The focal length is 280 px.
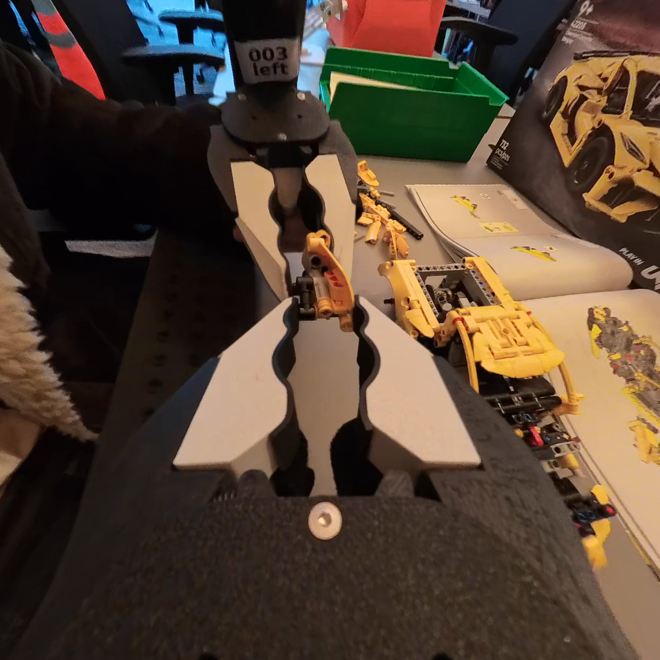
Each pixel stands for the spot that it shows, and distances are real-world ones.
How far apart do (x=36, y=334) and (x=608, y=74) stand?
64.4cm

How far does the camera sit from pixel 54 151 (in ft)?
0.91

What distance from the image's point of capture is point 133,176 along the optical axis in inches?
11.33

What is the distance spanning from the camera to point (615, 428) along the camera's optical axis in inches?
9.63

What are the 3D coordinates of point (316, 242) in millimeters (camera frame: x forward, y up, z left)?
(148, 47, 7)

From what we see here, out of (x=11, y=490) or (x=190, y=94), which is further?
(x=190, y=94)

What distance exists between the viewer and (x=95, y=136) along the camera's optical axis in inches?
10.79

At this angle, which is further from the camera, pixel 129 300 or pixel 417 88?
pixel 417 88

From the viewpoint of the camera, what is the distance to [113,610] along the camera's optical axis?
0.04 meters

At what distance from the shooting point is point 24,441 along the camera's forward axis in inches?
7.89

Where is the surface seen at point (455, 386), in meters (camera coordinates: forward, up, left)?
(0.083, -0.017, -0.038)

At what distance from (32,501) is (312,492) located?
0.666ft

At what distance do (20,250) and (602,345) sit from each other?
19.81 inches

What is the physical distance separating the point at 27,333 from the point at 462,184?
22.60 inches

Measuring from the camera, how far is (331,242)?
167 mm

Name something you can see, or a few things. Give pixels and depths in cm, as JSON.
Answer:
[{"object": "partly built yellow car", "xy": [500, 332], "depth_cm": 21.0}, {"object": "sub-assembly", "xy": [332, 282], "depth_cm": 14.0}, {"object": "open instruction booklet", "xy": [500, 221], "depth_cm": 41.8}, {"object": "green bin", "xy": [410, 118], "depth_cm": 45.7}]

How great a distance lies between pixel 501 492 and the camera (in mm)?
57

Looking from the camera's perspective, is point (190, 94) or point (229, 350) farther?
point (190, 94)
